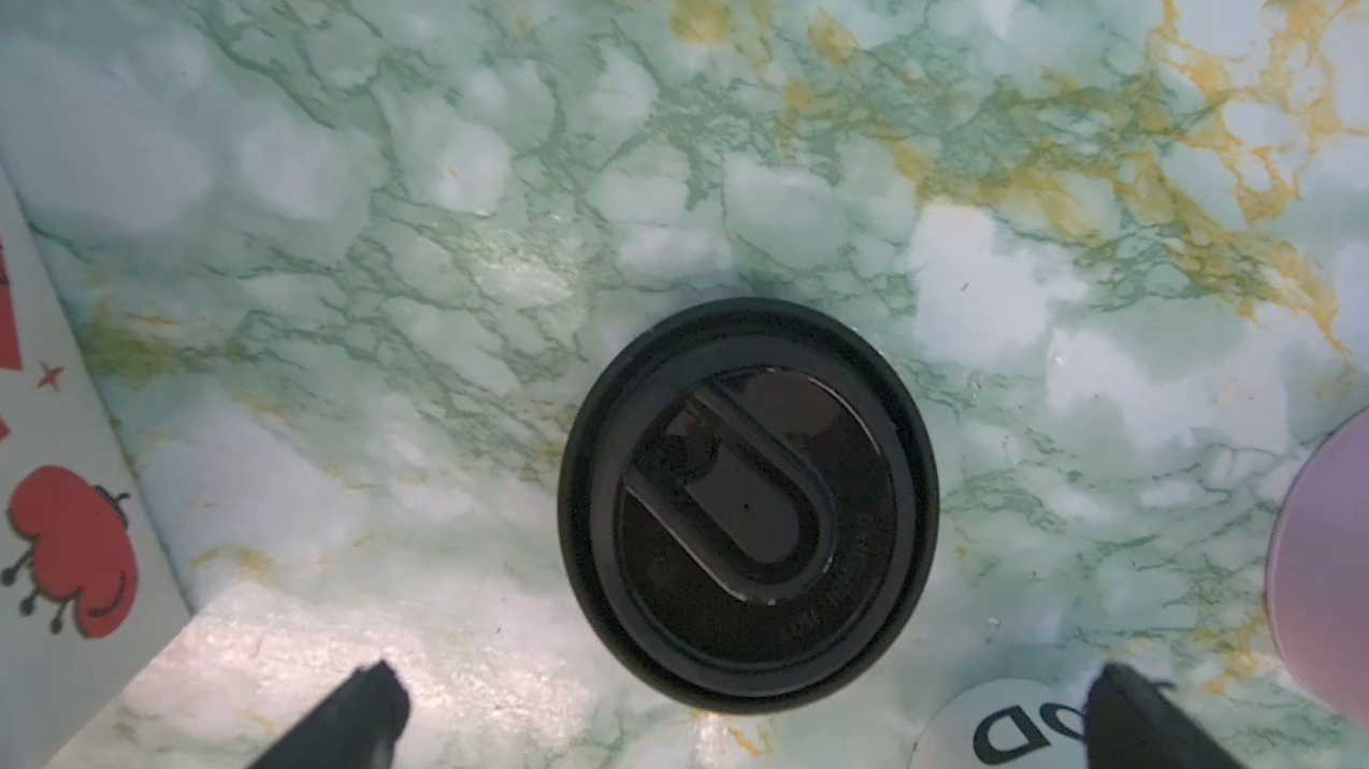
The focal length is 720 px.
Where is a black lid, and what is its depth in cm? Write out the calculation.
Pixel: (747, 487)
Endpoints: (560, 505), (937, 505)
Apparent size = 937 - 560 = 377 px
Physical size ≈ 8.7 cm
Distance = focal length × physical size / apparent size = 720 × 8.7 / 377 = 16.6 cm
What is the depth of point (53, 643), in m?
0.15
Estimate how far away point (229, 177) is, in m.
0.17
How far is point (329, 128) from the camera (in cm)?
17.7
